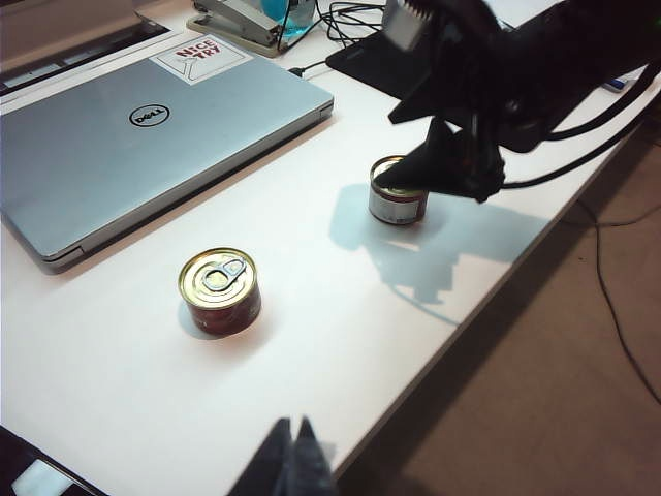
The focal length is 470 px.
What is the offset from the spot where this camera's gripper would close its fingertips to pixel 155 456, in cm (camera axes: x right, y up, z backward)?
(-10.3, -8.8, -19.2)

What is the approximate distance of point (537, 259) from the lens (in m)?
1.404

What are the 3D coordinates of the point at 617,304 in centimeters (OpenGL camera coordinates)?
(76.7, -15.2, -130.3)

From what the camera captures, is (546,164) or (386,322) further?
(546,164)

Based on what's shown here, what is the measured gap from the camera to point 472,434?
3.481 ft

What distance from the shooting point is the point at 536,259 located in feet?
4.606

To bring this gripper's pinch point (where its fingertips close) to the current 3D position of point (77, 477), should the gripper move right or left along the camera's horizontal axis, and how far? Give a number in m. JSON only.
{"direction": "left", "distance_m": 0.142}

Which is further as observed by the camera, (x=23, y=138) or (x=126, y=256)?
(x=23, y=138)

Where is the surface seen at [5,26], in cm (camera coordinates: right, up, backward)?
(-41.9, 28.0, -58.4)

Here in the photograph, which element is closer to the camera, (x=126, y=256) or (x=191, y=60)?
(x=126, y=256)

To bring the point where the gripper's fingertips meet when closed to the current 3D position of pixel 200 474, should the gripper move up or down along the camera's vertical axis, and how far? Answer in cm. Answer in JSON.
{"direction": "down", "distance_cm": 9.6}

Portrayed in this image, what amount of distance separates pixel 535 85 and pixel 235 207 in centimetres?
26.5

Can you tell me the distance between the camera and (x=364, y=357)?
1.089 ft

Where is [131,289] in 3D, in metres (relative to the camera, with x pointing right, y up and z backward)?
(-0.162, -0.032, -0.368)

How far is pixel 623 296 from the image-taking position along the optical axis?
132.2cm

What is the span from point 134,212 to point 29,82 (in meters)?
0.323

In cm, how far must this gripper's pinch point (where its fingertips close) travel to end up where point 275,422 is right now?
22.1

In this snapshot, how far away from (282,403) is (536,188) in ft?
1.023

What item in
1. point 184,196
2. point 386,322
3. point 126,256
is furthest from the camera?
point 184,196

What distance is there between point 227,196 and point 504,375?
3.117 feet

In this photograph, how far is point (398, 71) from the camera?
587mm

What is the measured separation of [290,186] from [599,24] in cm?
27.7

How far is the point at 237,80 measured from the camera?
1.755 feet

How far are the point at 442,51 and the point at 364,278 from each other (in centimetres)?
17.5

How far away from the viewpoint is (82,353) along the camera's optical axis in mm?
331

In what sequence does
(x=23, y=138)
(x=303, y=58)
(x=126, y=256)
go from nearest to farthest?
(x=126, y=256), (x=23, y=138), (x=303, y=58)

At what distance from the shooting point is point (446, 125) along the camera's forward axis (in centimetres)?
33.4
